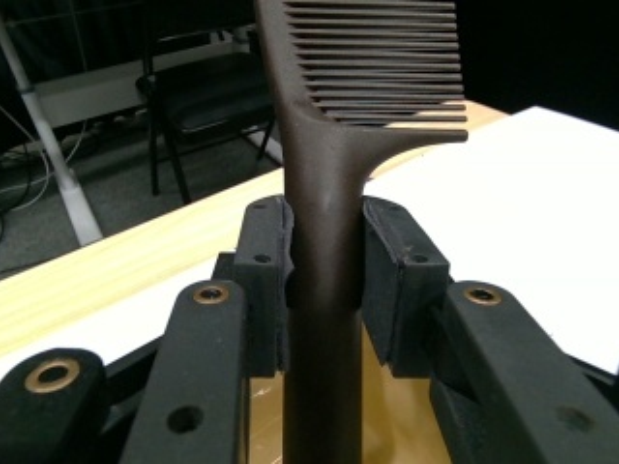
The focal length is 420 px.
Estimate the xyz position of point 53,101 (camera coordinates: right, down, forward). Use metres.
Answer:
(-0.812, -0.414, 1.290)

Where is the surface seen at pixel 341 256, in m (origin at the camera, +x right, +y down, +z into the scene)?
(0.007, 0.006, 0.099)

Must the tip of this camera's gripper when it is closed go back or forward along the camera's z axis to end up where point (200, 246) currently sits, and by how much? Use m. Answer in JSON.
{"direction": "forward", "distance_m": 0.227}

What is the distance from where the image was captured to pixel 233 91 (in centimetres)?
107.2

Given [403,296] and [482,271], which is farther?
[482,271]

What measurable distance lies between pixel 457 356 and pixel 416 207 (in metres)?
0.282

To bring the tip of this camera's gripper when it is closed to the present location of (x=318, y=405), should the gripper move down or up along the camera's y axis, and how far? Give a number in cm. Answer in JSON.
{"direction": "down", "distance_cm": 3.9}

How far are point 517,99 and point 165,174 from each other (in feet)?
3.947

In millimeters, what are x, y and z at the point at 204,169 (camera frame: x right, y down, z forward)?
(-407, -242, 1602)

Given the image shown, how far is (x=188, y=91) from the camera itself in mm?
1075

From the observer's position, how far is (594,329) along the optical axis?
25.2 cm

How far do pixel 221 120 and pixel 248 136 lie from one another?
75.6cm

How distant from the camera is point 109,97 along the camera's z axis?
1388 mm

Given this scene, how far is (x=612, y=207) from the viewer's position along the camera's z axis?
34.3 cm

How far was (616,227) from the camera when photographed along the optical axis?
12.80 inches

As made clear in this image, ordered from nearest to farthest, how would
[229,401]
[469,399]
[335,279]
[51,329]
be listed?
1. [229,401]
2. [469,399]
3. [335,279]
4. [51,329]

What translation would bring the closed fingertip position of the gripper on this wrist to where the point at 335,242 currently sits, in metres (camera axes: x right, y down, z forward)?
(0.000, 0.001, -0.013)

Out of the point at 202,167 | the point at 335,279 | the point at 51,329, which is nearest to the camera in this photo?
the point at 335,279

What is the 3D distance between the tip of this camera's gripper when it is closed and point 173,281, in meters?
0.200

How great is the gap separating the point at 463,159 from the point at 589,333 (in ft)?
0.654

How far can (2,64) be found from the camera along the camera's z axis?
1.398 m

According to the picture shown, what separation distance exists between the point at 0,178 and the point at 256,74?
45.47 inches

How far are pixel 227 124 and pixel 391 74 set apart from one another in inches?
39.00

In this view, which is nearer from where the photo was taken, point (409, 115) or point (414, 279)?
point (414, 279)

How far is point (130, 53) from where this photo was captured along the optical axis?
157.6cm

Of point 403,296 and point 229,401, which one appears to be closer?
point 229,401

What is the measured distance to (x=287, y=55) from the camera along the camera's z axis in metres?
0.102
